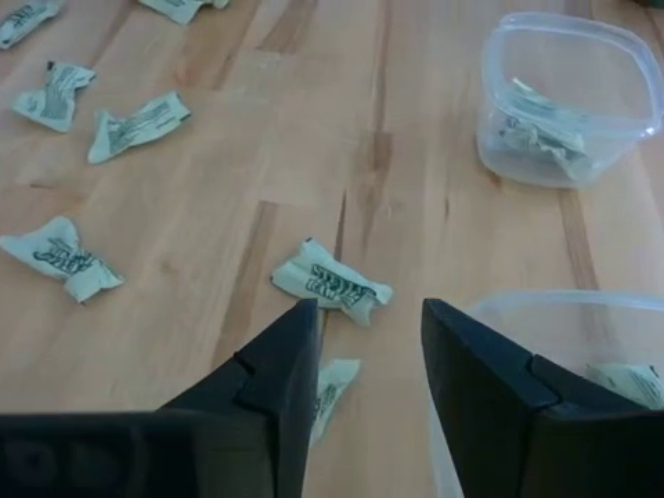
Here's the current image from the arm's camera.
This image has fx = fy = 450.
At what distance from the camera does pixel (x=329, y=97) appear? -> 28.7 cm
At what distance from the camera does pixel (x=451, y=313) appear? -> 9.8 cm
At what distance from the camera does pixel (x=512, y=375) appear? -> 7.0 cm
At what distance from the camera does pixel (x=288, y=461) appear? -> 6.8 cm
At what distance from the camera does pixel (x=300, y=231) appear? -> 22.9 cm
At what distance from the camera does pixel (x=426, y=458) appear? -> 17.5 cm
What's the z-distance of pixel (x=472, y=371) from the camera? -> 8.0 cm
